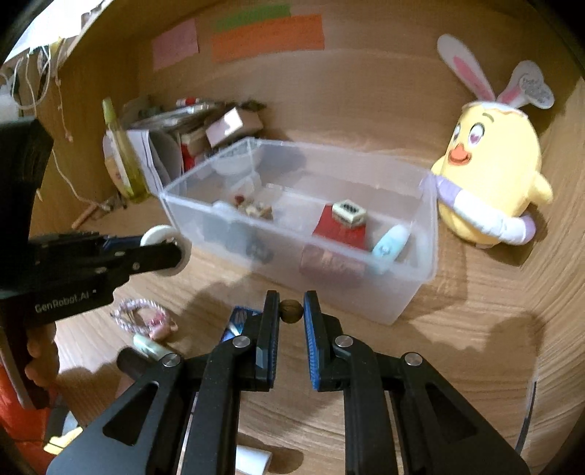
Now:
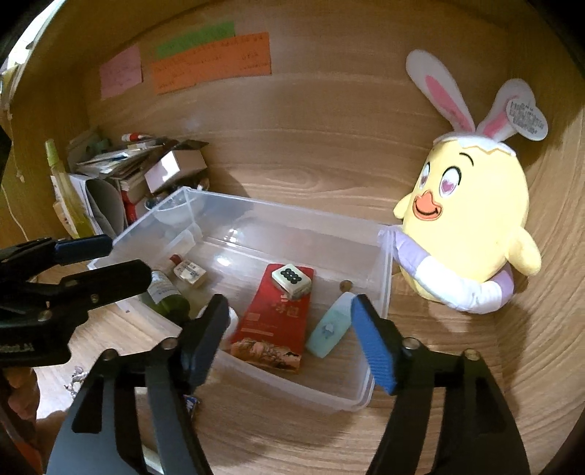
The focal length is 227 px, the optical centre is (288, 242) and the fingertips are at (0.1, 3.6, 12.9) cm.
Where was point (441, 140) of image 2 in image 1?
[467, 105]
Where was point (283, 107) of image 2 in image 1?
[334, 77]
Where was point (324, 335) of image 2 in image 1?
[382, 254]
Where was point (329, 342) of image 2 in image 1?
[386, 259]
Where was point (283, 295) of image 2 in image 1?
[342, 225]
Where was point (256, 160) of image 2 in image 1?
[310, 122]
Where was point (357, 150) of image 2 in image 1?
[399, 116]
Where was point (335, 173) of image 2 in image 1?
[381, 135]
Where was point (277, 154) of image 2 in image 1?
[329, 117]
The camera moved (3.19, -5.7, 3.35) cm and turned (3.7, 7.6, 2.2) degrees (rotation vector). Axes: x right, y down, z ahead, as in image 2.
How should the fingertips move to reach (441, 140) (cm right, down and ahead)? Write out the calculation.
Match in image 1: (467, 105)
Lens distortion: too large to triangulate
Depth ≈ 16.8 cm
Right of the camera ≈ 15.0 cm
Down from the camera ≈ -10.1 cm
From the fingertips = (right, down, depth) − fingertips = (15.0, -10.1, 16.8) − (0.1, 3.6, 12.9) = (14.9, -13.7, 3.9) cm
Between the fingers? no
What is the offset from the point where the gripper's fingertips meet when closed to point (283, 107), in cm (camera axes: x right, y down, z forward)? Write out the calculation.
Match in image 1: (334, 77)
Lens distortion: too large to triangulate
Depth ≈ 25.8 cm
Right of the camera ≈ -0.7 cm
Down from the camera ≈ -17.6 cm
From the fingertips = (right, down, depth) − fingertips = (-0.7, -17.6, 25.8) − (0.1, 3.6, 12.9) = (-0.8, -21.2, 12.9) cm
Between the fingers? no
